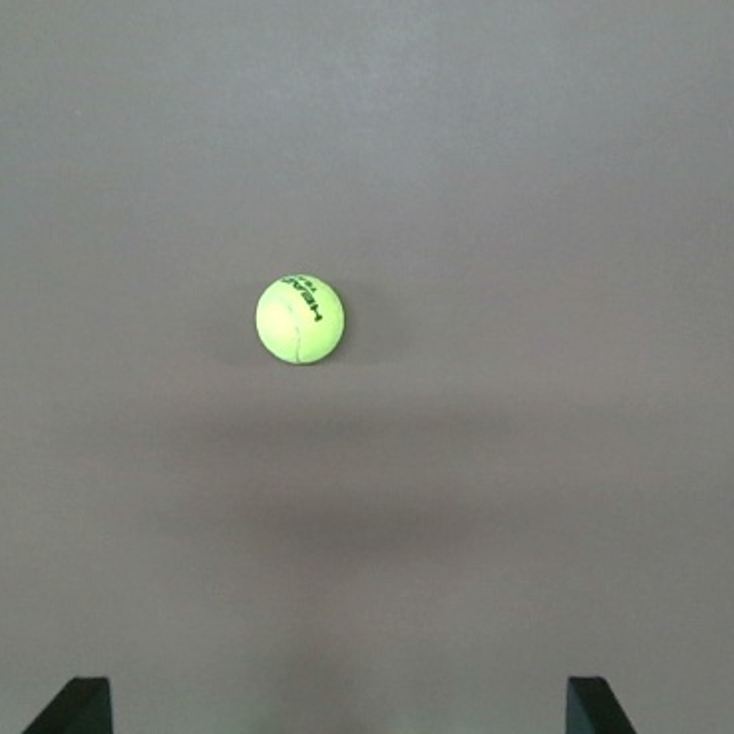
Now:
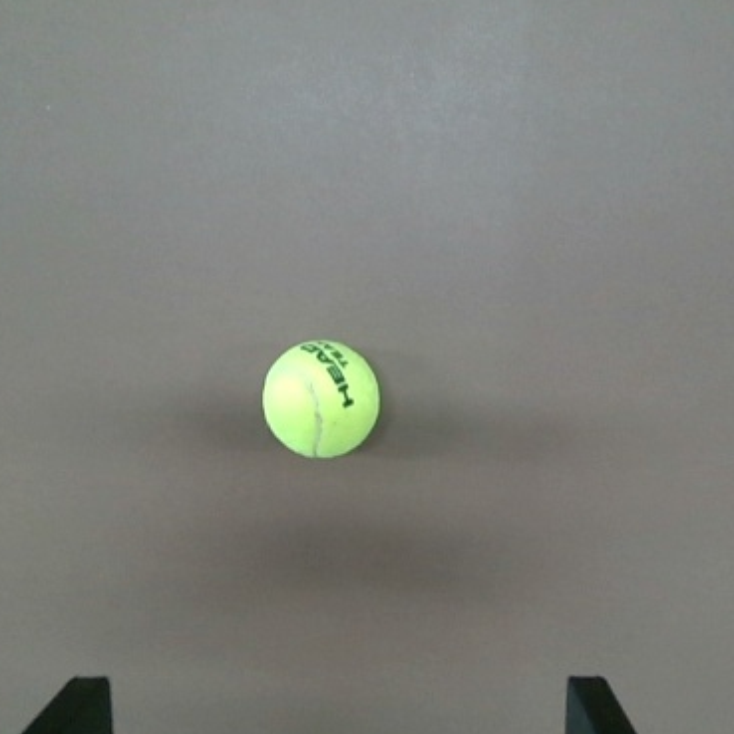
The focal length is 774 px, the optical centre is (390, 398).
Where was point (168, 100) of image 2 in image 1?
[168, 99]
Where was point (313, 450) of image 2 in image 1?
[296, 356]
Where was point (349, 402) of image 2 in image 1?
[319, 317]
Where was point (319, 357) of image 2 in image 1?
[295, 286]
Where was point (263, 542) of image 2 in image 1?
[264, 436]
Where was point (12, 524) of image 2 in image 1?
[72, 434]
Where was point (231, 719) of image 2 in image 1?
[250, 578]
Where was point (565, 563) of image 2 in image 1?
[498, 439]
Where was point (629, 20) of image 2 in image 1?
[512, 14]
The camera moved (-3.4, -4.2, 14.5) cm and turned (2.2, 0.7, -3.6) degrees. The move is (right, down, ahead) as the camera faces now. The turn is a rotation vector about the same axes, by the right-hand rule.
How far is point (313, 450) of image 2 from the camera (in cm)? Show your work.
In image 1: (296, 356)
Lens distortion: small
Without the rotation = (296, 356) rotated by (-2.2, -0.7, 3.6) degrees = (288, 380)
Shift in y = 380 - 450 = -70 px
Pixels from centre = 380 - 398 = -18 px
Depth = (focal length * move down - pixels from centre * move ahead) / shift = (774 * (-4.2) - (-18) * 14.5) / (-70) = (-3250.8 - (-261)) / (-70) = -2989.8 / (-70) = 42.7 cm
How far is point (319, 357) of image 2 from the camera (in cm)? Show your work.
In image 1: (295, 286)
Lens distortion: small
Without the rotation = (295, 286) rotated by (-2.2, -0.7, 3.6) degrees = (292, 310)
Shift in y = 310 - 357 = -47 px
Pixels from centre = 310 - 398 = -88 px
Depth = (focal length * move down - pixels from centre * move ahead) / shift = (774 * (-4.2) - (-88) * 14.5) / (-47) = (-3250.8 - (-1276)) / (-47) = -1974.8 / (-47) = 42.0 cm
